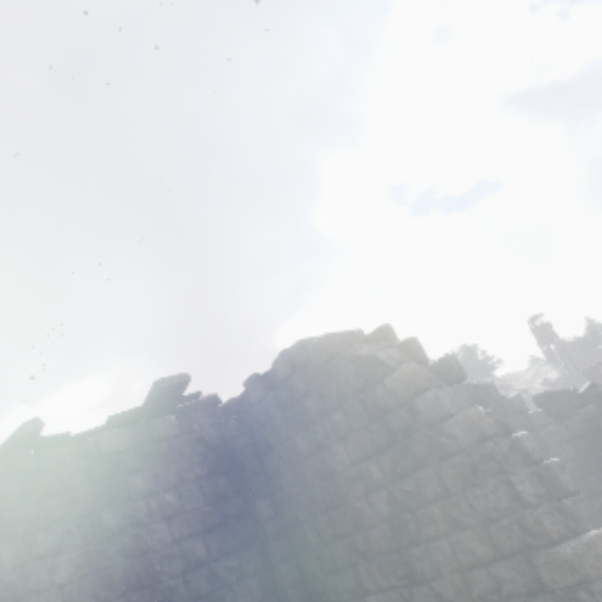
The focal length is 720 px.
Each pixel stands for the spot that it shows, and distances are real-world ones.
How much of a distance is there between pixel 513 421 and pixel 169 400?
8.37 metres

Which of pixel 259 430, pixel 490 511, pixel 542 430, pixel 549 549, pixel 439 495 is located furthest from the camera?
pixel 542 430

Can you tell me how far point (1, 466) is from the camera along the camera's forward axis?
10.4 meters

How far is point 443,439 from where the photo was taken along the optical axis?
30.5 feet

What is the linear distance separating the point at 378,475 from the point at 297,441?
5.90ft

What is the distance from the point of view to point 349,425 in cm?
1065

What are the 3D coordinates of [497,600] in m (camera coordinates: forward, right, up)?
(8.88, 2.18, -3.50)

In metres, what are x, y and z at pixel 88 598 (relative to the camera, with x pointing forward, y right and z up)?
(10.15, -3.12, -4.32)

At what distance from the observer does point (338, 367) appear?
10.7 metres

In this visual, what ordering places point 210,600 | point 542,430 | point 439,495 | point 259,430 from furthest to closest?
point 542,430 > point 259,430 > point 210,600 > point 439,495

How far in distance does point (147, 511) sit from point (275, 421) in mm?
2531

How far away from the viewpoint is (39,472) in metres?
10.7

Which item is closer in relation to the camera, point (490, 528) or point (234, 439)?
point (490, 528)

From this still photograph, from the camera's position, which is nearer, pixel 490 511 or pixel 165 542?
pixel 490 511

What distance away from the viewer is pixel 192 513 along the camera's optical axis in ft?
38.3

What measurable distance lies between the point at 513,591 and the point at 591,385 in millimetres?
11032

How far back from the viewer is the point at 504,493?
28.5 feet

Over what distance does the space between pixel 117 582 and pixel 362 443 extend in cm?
416

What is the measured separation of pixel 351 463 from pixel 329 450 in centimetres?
49

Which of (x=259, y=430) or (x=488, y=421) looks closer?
(x=488, y=421)

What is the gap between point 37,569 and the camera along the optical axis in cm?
996

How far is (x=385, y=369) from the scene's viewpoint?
32.6 ft

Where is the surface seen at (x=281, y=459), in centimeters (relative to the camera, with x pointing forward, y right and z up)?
(1203, -41, -265)
